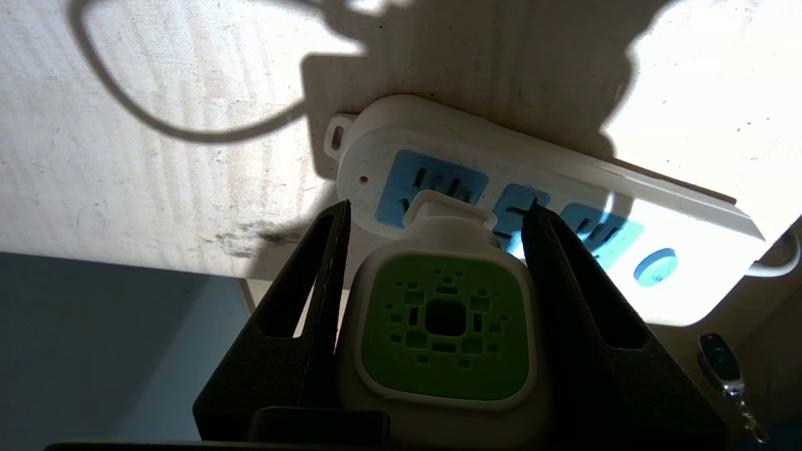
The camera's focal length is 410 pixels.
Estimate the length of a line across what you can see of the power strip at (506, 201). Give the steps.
Actual size ~ 18.7 cm
Edge pixels: (325, 142), (739, 279)
Size in the image = sqrt((739 - 325)**2 + (279 - 142)**2) = 436 px
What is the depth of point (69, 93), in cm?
16.8
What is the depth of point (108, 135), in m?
0.179
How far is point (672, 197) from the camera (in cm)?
16.4
